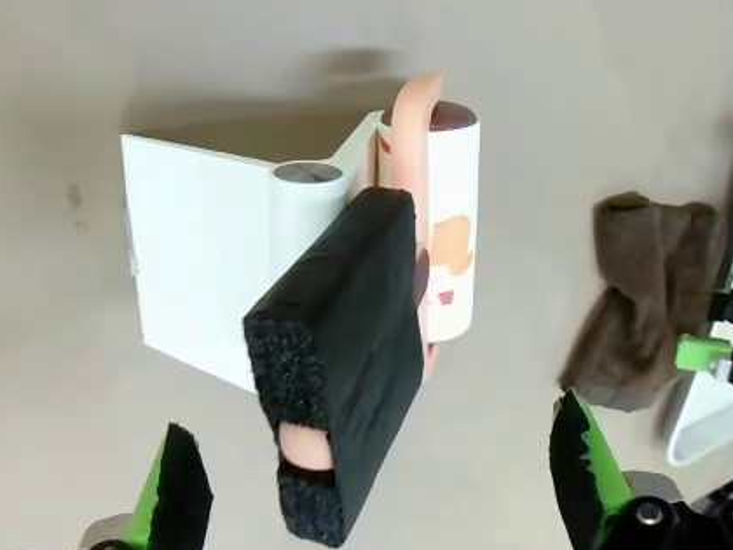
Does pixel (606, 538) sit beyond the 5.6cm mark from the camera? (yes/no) Yes.
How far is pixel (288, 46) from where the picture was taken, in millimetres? Estimated at 260mm.
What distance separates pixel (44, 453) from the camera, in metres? Somewhere near 0.296m.
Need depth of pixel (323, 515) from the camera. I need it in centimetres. That's 17.2cm.
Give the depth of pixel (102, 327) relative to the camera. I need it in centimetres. I'd say 28.1cm.
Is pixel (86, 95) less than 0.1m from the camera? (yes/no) No.
